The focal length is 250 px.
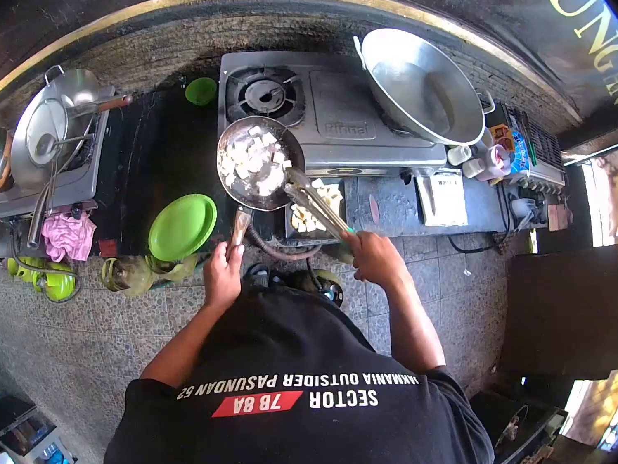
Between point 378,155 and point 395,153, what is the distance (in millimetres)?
60

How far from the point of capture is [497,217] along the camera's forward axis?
3.333ft

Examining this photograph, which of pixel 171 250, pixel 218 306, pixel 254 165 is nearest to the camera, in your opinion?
pixel 218 306

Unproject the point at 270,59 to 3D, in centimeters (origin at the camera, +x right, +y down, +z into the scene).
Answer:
(-11.0, -54.1, 65.3)

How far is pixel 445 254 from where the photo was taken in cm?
164.4

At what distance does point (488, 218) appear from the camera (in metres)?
1.00

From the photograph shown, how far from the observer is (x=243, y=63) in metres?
0.63

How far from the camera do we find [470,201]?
0.97 m

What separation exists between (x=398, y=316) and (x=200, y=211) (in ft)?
2.01

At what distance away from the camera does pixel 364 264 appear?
428 millimetres

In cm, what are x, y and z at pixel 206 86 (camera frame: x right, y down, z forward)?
(-36.0, -53.1, 75.3)

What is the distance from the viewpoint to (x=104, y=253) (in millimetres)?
660

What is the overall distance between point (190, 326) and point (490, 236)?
2.23 m

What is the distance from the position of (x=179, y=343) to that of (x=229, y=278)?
15.8cm

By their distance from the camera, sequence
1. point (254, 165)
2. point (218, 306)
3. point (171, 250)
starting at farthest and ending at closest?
point (171, 250) → point (254, 165) → point (218, 306)

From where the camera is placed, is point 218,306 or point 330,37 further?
point 330,37

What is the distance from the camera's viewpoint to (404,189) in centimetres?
88.3

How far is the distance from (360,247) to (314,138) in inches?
14.09

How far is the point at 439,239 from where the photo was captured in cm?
161.5

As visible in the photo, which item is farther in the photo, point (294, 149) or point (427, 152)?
point (427, 152)

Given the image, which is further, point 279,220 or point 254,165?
point 279,220

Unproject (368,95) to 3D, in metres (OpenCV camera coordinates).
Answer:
(0.198, -0.435, 0.712)

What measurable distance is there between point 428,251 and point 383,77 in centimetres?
128.8
